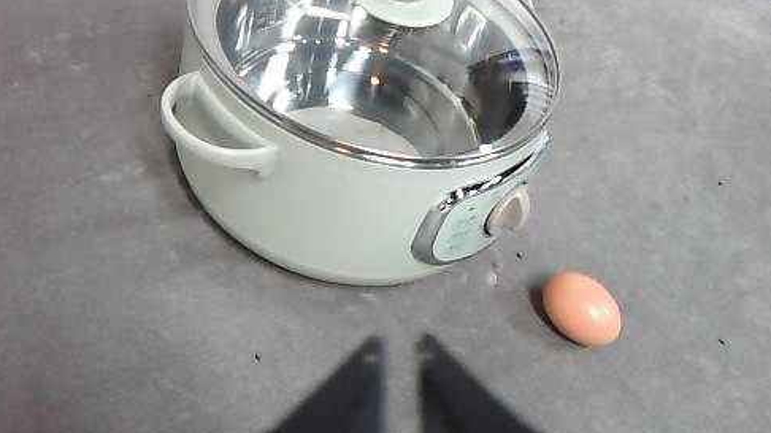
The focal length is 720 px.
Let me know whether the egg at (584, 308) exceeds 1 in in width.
Yes.
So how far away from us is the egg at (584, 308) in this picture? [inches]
The depth is 19.0 in.
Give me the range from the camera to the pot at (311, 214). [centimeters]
Close to 40.8 cm.
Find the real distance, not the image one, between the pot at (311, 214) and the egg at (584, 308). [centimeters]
Best guess: 19.9 cm.
